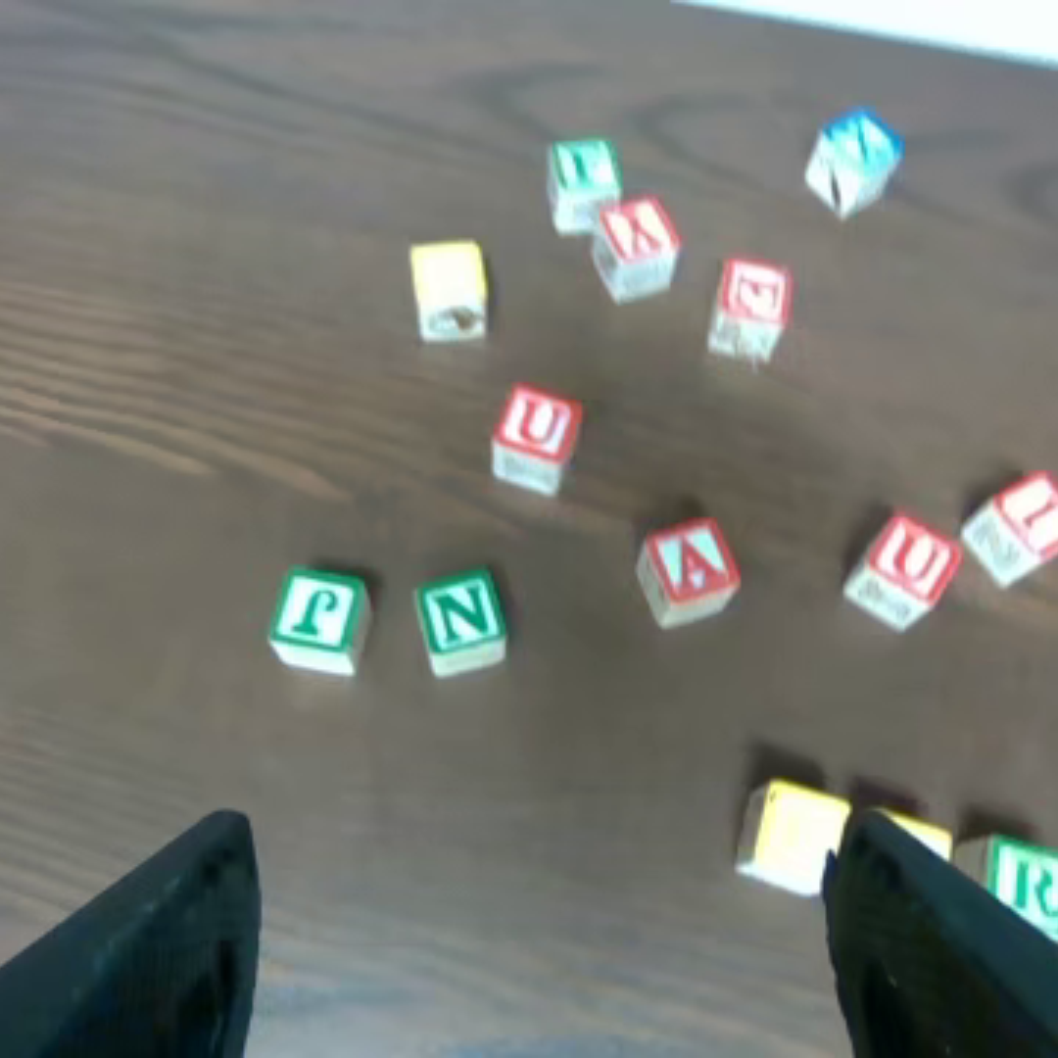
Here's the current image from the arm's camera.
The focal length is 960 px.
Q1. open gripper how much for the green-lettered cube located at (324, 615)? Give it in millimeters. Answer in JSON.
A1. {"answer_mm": 34}

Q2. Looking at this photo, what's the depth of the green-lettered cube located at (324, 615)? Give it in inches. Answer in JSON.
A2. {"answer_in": 14.0}

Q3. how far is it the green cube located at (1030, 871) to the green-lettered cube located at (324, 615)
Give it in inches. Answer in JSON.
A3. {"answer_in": 10.5}

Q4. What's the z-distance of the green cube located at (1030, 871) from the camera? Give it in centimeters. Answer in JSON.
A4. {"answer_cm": 33.0}

